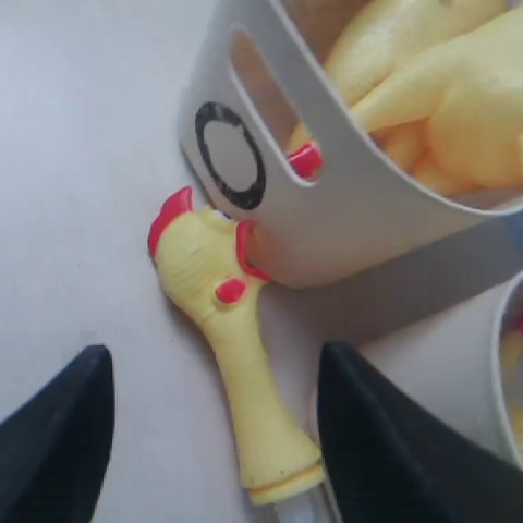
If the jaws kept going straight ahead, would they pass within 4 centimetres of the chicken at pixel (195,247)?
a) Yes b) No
a
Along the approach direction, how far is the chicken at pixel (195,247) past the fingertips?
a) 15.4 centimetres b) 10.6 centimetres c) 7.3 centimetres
a
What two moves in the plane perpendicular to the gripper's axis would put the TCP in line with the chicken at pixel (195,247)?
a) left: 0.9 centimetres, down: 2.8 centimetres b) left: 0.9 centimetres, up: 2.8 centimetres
a
